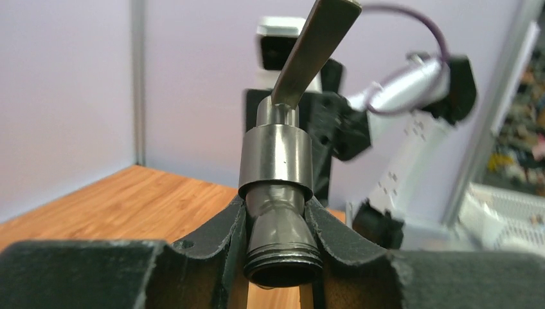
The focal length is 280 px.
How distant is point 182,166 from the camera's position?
0.961 meters

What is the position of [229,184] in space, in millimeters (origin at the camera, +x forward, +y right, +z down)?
(936, -163, 92)

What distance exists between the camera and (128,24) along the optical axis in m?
0.825

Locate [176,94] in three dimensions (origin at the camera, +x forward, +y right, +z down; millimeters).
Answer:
(892, -326, -202)

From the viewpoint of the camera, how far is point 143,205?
704mm

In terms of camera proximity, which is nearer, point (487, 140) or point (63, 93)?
point (63, 93)

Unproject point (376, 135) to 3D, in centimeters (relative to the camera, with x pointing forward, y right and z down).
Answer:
(39.1, 13.9, -3.0)

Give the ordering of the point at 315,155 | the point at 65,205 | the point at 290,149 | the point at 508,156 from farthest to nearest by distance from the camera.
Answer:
the point at 508,156 > the point at 65,205 > the point at 315,155 > the point at 290,149

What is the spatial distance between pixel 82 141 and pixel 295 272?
33.56 inches

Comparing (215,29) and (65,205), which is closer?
(65,205)

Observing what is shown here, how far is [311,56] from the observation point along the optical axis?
0.099 m

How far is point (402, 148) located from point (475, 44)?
39.6 cm

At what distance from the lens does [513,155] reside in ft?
12.205

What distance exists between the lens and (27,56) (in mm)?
580

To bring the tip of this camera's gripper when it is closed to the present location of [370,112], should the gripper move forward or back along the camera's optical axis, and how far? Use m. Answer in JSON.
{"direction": "forward", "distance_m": 0.229}

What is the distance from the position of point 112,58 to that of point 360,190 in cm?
82.6

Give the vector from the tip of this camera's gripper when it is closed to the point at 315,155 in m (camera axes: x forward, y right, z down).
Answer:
(0.077, 0.033, -0.019)

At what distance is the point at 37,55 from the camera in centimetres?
59.7

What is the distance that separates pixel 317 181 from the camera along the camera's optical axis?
9.46 inches

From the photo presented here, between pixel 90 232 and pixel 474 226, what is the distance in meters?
0.968

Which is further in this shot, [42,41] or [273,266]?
[42,41]

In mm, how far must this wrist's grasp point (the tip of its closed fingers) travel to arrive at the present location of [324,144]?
100

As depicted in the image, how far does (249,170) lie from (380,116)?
0.325 m

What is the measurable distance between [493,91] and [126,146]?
107.5 centimetres

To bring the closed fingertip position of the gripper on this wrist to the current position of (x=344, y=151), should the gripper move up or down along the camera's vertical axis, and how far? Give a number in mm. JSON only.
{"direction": "up", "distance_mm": 24}

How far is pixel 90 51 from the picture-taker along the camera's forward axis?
0.717m

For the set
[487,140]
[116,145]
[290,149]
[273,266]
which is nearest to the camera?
[273,266]
